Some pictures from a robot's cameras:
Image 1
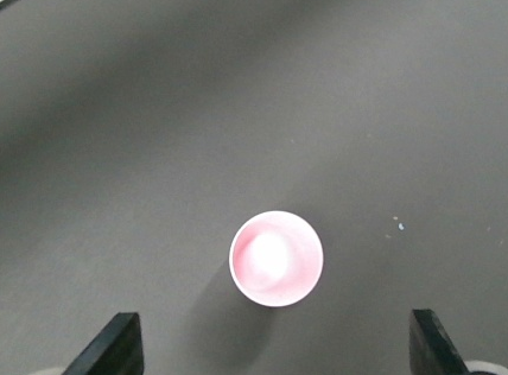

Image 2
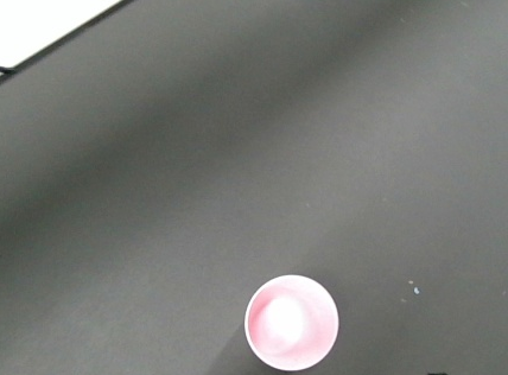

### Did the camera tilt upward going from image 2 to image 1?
no

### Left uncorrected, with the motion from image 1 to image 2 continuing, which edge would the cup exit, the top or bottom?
bottom

